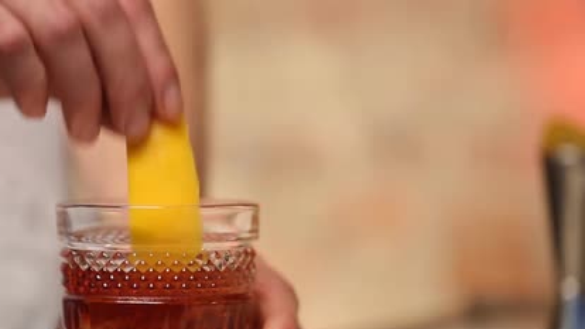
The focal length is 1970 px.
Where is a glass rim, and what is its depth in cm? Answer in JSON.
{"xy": [158, 206], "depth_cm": 81.0}
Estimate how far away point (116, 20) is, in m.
0.800
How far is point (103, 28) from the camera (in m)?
0.797
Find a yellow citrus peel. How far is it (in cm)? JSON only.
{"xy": [164, 194], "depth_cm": 81.3}
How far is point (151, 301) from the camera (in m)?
0.811
